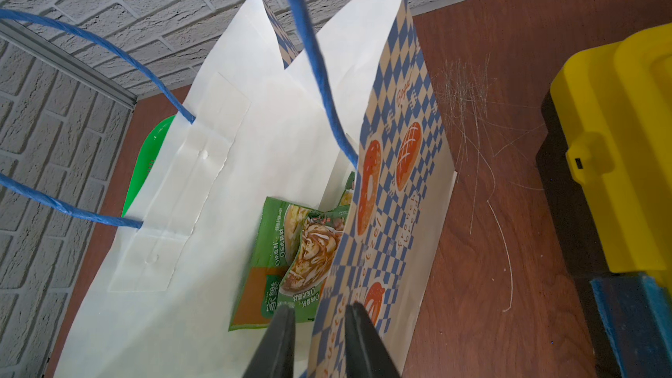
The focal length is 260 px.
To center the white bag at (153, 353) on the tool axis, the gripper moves 13 cm left and 12 cm down.
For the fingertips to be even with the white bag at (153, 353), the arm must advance 6 cm.
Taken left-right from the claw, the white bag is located 13 cm left.
